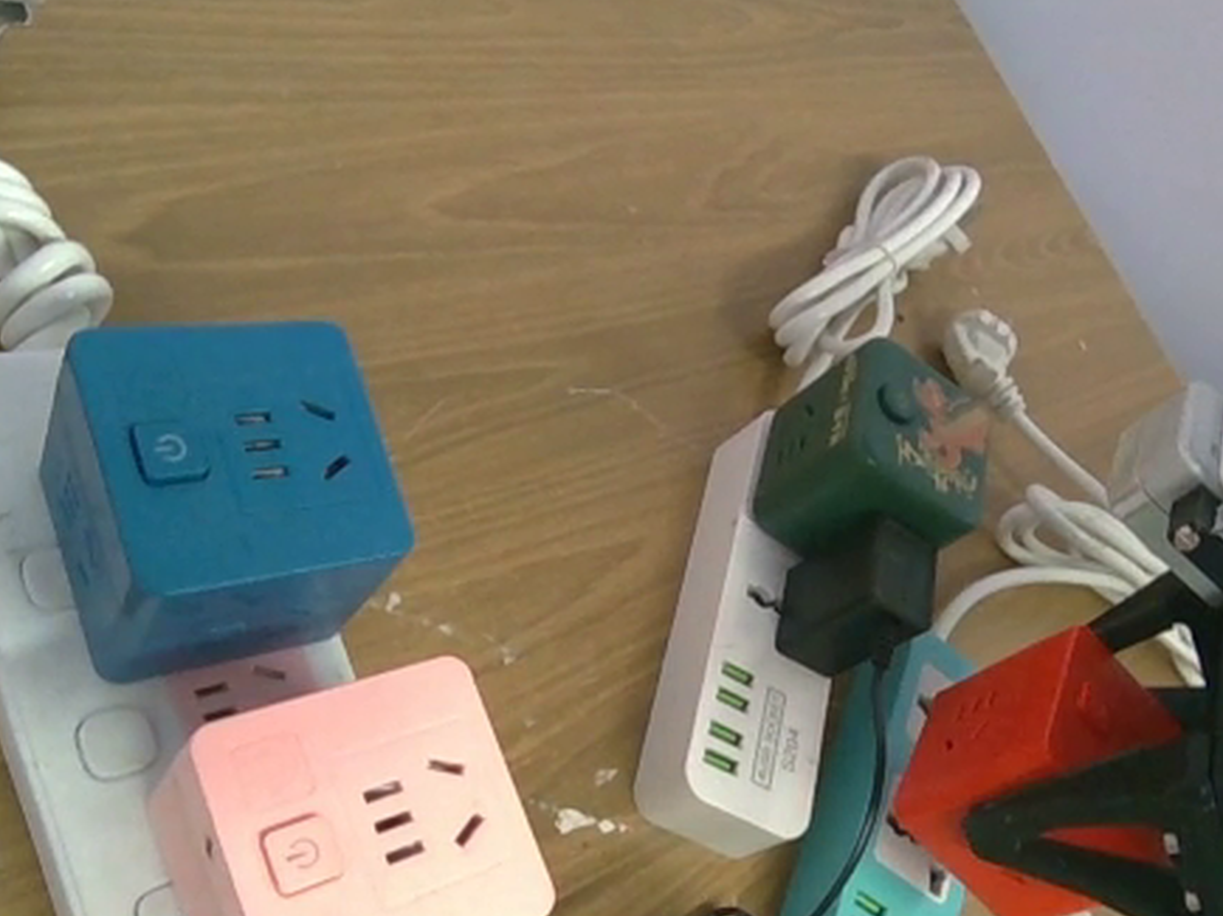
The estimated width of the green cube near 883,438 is 7.2 centimetres.
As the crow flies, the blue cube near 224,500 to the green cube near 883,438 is 20.1 centimetres.
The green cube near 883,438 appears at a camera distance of 34.6 centimetres.
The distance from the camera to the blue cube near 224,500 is 22.3 centimetres.
